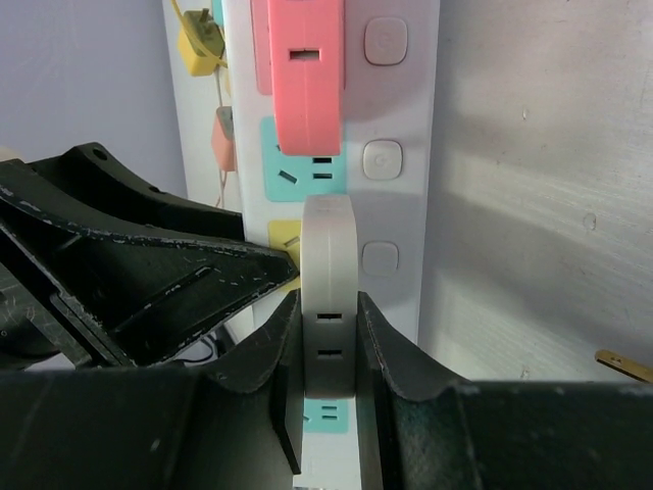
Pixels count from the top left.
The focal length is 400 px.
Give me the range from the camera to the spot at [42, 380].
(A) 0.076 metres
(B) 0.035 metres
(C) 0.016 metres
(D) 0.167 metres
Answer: B
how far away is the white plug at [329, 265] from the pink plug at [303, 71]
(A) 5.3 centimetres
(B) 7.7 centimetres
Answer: A
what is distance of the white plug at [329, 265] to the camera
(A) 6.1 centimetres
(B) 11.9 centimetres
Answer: B
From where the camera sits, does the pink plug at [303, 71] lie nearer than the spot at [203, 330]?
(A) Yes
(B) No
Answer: A
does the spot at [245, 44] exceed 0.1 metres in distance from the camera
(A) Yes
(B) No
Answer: A
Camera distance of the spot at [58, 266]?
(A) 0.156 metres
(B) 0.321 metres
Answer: A
